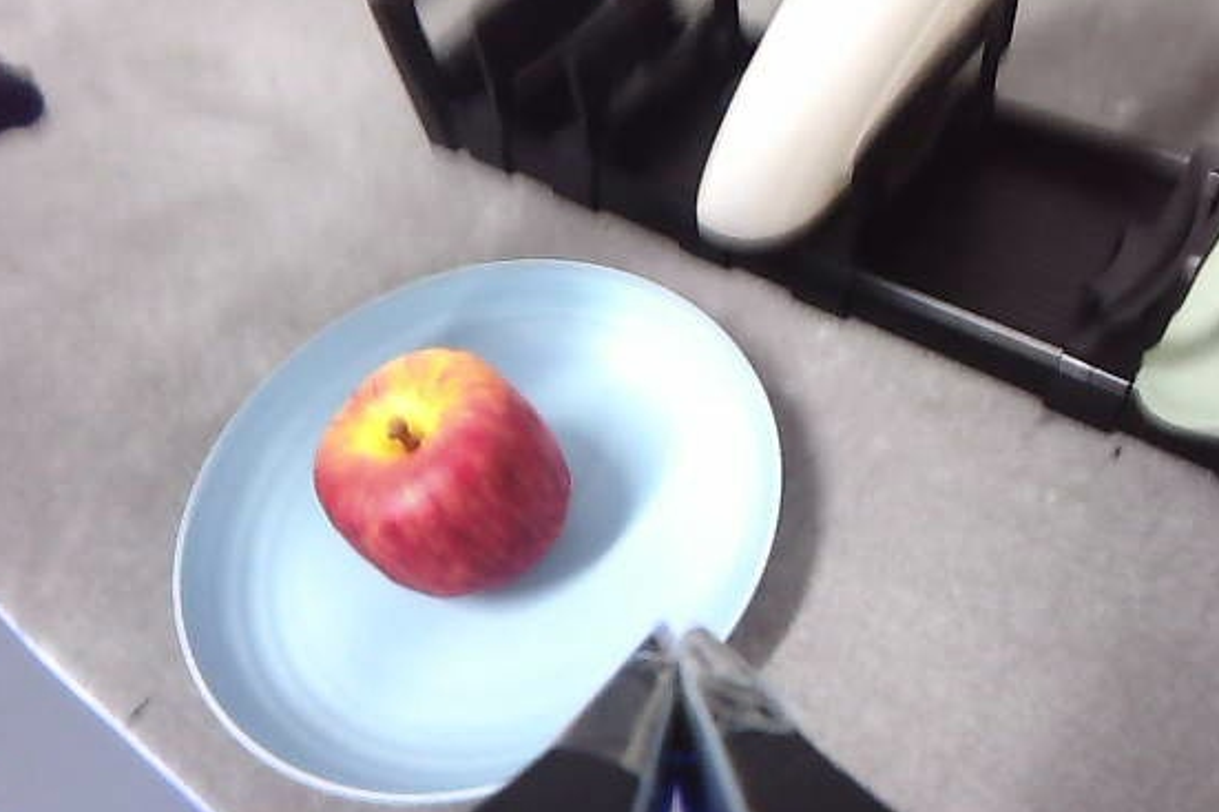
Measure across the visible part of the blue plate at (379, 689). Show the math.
True size ≈ 19.8 cm
Opposite edges: (204, 696), (732, 343)
Apparent size = √((732 − 204)² + (696 − 343)²) = 635 px
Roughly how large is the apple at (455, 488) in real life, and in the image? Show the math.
True size ≈ 7.6 cm
Opposite edges: (356, 389), (532, 566)
Apparent size = √((532 − 356)² + (566 − 389)²) = 250 px
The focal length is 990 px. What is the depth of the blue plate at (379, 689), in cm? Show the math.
Distance = focal length × true size ÷ apparent size = 990 × 19.8 ÷ 635 = 30.9 cm
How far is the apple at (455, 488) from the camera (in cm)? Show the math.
Distance = focal length × true size ÷ apparent size = 990 × 7.6 ÷ 250 = 30.1 cm
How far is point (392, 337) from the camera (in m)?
0.379
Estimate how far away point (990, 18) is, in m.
0.346
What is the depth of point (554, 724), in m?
0.297
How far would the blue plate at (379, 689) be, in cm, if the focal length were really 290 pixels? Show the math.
Distance = focal length × true size ÷ apparent size = 290 × 19.8 ÷ 635 = 9.0 cm
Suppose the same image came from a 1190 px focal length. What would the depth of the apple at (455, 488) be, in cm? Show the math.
Distance = focal length × true size ÷ apparent size = 1190 × 7.6 ÷ 250 = 36.2 cm
